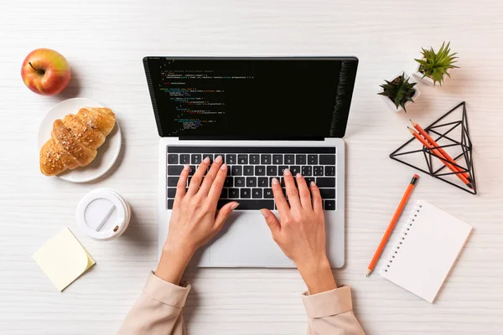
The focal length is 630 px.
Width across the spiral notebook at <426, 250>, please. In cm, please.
Close to 9.7 cm.
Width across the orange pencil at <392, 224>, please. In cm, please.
Close to 0.8 cm.
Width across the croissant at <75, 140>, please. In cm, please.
Close to 8.6 cm.
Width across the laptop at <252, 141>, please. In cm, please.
Close to 32.4 cm.
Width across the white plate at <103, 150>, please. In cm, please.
Close to 13.8 cm.
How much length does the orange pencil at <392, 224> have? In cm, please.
It comes to about 18.4 cm.
